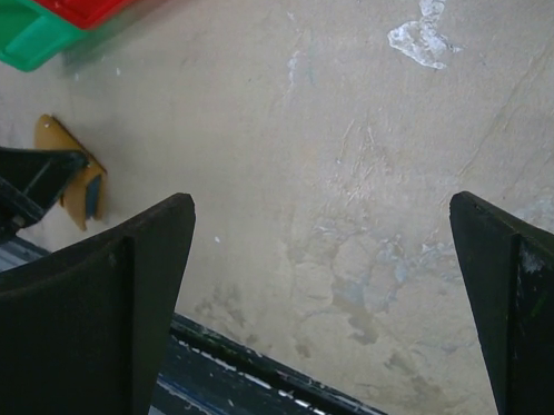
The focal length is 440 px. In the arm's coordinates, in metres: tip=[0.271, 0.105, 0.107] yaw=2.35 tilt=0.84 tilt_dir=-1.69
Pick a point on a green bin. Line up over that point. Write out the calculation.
Green bin: pixel (3, 25)
Spot straight below the gripper: (430, 142)
Gap right in the image ≈ -0.350 m
Gap up in the image ≈ 0.065 m
Image right, in the arm's axes = (cos(yaw), sin(yaw)) = (cos(2.35), sin(2.35)) = (-0.703, 0.711)
Image up, in the arm's axes = (-sin(yaw), cos(yaw)) = (-0.711, -0.703)
Move = gap right × image right + gap up × image up = -0.350 × (-0.703, 0.711) + 0.065 × (-0.711, -0.703) = (0.200, -0.295) m
Goal = tip + move = (0.271, 0.105) + (0.200, -0.295) = (0.471, -0.190) m
Length of the move = √(0.200² + (-0.295)²) = 0.356 m
Lined up before moving (within 0.02 m)? 0.356 ≥ 0.02, so no
